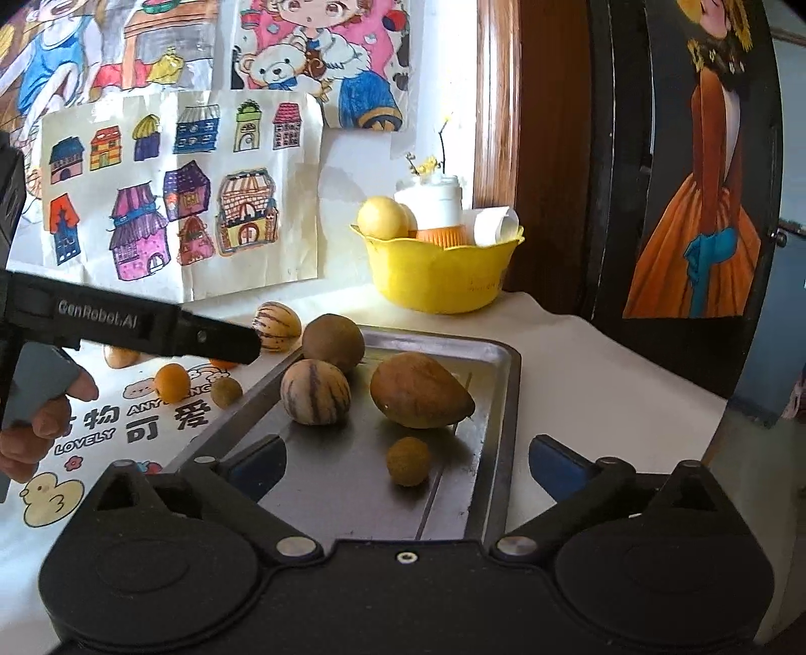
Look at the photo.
If a laser pointer held at the orange fruit at column 172, row 381 put its dot on the small brown fruit at column 407, row 458, in which direction across the image was it shining, right or left?
Right.
Looking at a see-through print of this image from the printed side, is the small brown fruit at column 407, row 458 to the right or left of the orange fruit at column 172, row 381?
Right.
